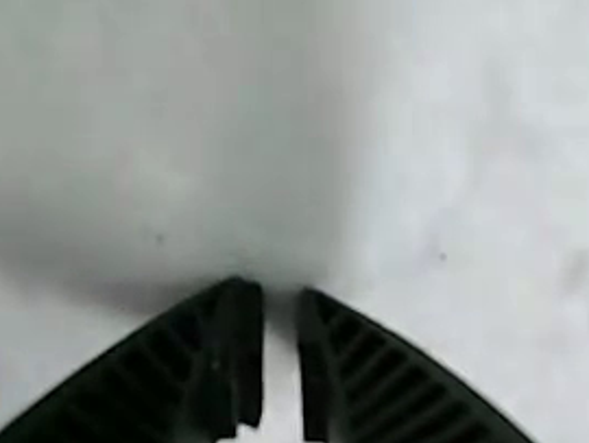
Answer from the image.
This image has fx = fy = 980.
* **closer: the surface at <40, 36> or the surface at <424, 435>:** the surface at <424, 435>
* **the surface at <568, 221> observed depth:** 156 mm
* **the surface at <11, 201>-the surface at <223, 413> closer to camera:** the surface at <223, 413>
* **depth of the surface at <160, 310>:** 166 mm
